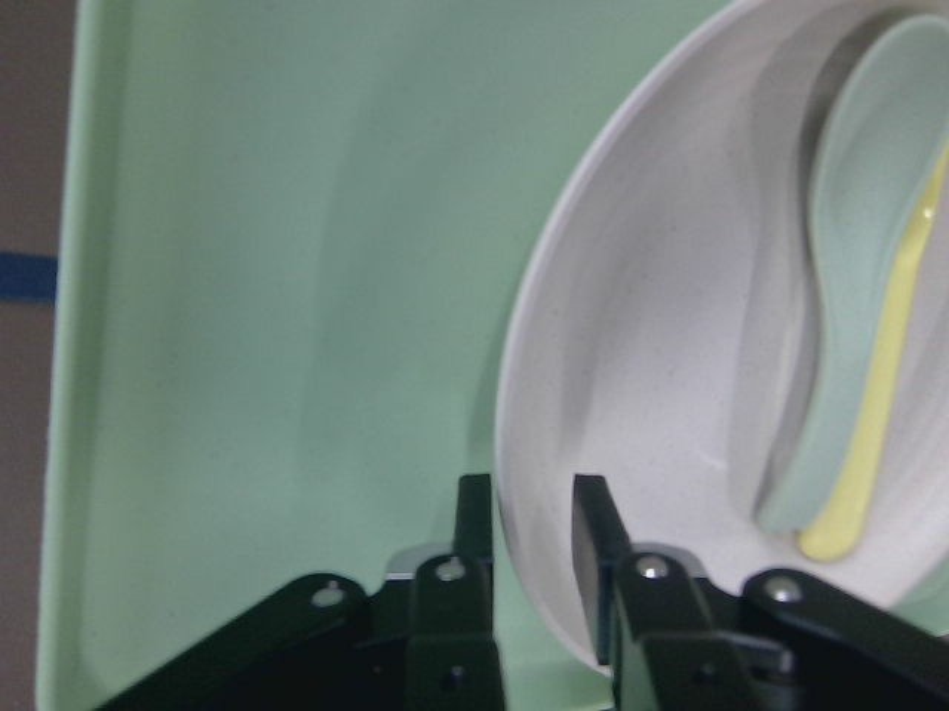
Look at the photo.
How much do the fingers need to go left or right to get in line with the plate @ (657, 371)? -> 3.3 centimeters to the right
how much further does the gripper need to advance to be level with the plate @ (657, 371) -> 3.2 centimeters
